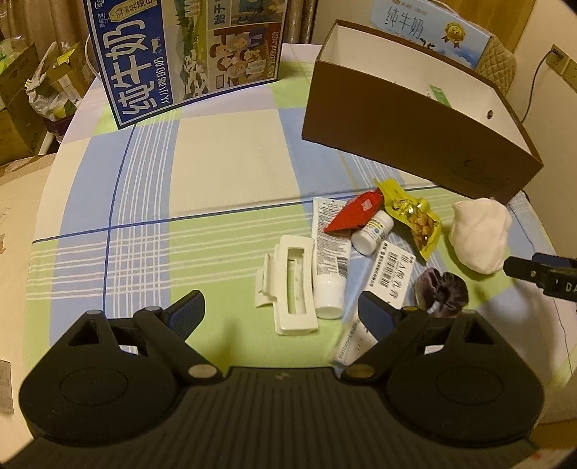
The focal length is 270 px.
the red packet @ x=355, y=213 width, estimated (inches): 1
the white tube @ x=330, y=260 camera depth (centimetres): 24
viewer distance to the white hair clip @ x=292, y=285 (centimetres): 22
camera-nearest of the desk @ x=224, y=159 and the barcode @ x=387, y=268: barcode
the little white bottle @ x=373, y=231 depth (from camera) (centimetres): 25
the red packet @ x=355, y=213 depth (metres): 0.25
